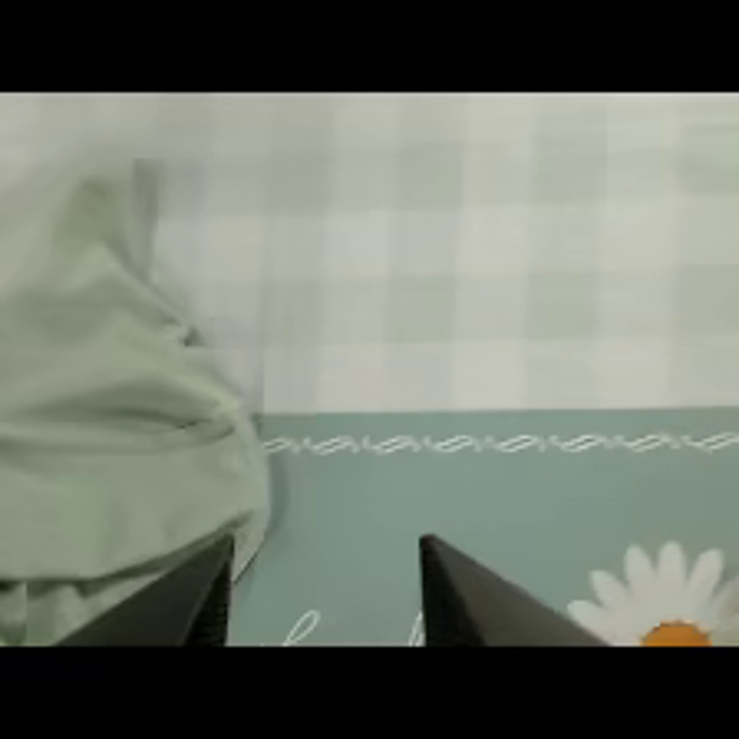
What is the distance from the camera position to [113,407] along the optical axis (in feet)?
1.539

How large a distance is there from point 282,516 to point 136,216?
21.3 cm

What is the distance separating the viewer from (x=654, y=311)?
1.415ft

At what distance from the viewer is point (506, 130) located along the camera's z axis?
45.3 cm

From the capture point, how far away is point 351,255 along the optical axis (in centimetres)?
46.0

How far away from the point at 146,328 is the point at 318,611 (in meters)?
0.203

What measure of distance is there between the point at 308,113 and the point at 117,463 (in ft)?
0.814

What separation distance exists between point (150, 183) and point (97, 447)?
17.2cm

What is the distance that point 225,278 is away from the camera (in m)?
0.470

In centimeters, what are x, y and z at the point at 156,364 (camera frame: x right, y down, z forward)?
(-10.2, -2.9, 46.9)

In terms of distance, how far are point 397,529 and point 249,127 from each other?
10.52 inches

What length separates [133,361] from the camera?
0.471 m

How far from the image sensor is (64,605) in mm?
454

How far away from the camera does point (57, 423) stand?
0.471 metres

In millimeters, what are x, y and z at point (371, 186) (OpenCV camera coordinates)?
(31, -137, 463)

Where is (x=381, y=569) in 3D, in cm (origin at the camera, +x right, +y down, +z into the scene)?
(3.5, 9.1, 43.4)

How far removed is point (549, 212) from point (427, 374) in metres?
0.119

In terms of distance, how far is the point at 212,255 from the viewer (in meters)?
0.473
